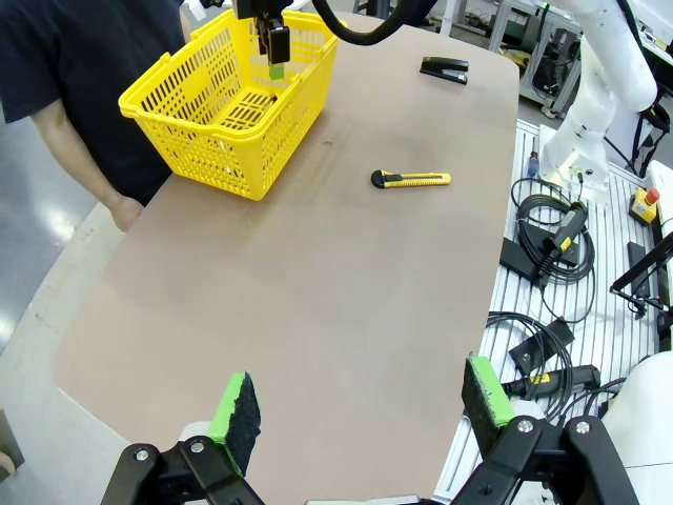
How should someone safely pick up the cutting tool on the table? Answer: By the handle, with the blade retracted.
From where the camera is, is the point at <43, 404> the more distant one compared to the basket at <210, 137>? (yes/no) Answer: yes
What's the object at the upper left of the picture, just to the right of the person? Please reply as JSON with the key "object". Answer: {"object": "yellow plastic basket"}
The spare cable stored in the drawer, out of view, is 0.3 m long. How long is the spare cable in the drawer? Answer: 0.3 m
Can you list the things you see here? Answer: There is a table with a basket, a box cutter and a black stapler, plus a person, a white robot arm, coiled black cables and gripper fingers with green and black pads.
